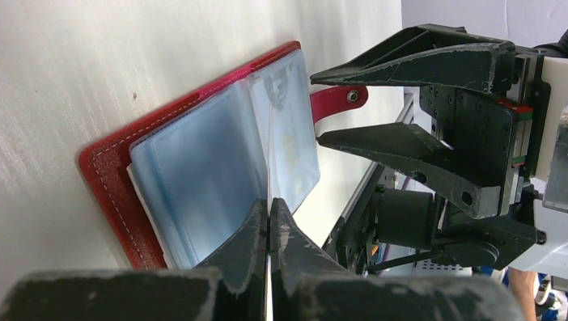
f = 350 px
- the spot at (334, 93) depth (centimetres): 25.6
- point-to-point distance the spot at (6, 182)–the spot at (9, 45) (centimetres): 3.6
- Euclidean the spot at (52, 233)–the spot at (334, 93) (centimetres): 20.0
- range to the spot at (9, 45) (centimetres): 8.9
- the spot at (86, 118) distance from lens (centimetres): 10.9
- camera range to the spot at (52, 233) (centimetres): 10.2
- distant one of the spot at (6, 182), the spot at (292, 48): spot at (292, 48)
